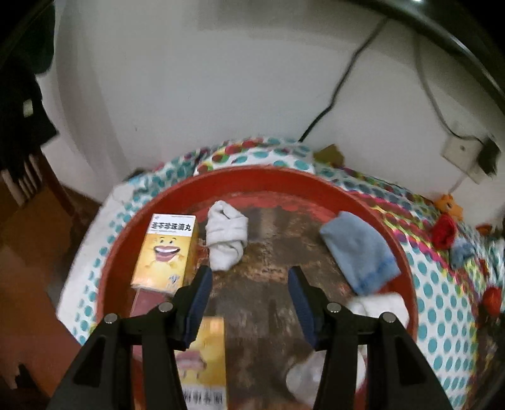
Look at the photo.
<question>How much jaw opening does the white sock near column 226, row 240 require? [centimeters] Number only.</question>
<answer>4.0</answer>
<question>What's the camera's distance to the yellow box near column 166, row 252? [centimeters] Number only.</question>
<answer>16.8</answer>
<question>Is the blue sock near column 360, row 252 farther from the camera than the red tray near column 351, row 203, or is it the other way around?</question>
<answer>red tray</answer>
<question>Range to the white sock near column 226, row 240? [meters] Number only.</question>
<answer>0.179</answer>
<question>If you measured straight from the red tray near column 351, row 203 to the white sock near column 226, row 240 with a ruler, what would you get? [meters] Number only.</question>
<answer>0.164</answer>
